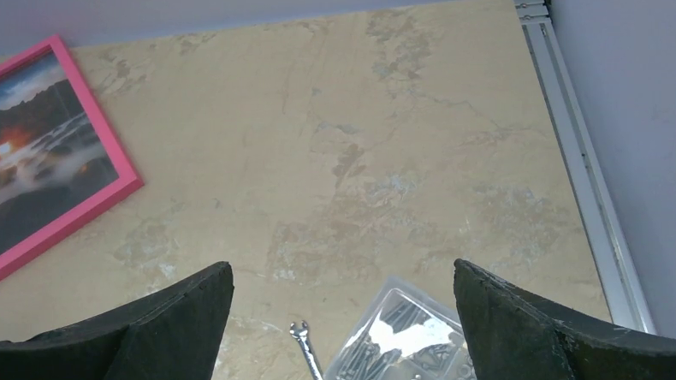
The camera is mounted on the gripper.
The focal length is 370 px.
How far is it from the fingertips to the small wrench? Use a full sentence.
Measured from the fingertips, the small wrench is 31.6 cm away.
